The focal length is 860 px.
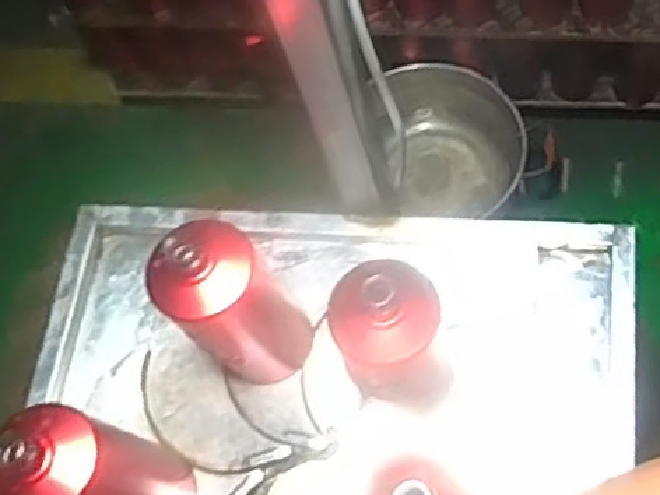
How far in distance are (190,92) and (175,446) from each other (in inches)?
41.98

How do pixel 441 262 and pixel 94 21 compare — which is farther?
pixel 94 21

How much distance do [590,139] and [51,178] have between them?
1100mm

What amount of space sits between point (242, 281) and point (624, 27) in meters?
0.883

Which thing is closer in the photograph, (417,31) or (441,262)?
(441,262)

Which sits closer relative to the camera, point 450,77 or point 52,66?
point 450,77

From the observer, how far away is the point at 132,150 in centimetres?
188.4

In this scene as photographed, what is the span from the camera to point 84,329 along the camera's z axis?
2.888ft

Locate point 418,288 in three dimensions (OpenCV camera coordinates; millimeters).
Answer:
(66, 30, 633)

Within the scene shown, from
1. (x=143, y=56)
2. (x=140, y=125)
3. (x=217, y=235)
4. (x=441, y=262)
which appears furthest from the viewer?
(x=140, y=125)

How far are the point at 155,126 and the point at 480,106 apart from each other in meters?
0.711

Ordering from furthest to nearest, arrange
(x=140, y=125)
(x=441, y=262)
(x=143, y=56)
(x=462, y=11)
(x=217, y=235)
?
(x=140, y=125), (x=143, y=56), (x=462, y=11), (x=441, y=262), (x=217, y=235)

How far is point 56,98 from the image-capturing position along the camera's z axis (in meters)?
1.846

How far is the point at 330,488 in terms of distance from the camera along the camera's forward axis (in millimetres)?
775

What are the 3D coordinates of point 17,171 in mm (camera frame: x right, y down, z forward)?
(-615, -153, 1864)

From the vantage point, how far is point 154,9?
1520 mm

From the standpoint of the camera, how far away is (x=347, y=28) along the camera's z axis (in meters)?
0.662

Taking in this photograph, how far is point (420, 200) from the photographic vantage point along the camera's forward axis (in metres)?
1.549

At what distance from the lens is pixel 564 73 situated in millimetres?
1542

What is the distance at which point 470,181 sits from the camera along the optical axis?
1548mm

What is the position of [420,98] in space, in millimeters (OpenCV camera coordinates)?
(162, -267, 1537)

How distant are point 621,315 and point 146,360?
44.7 centimetres

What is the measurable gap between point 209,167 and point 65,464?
1277 millimetres
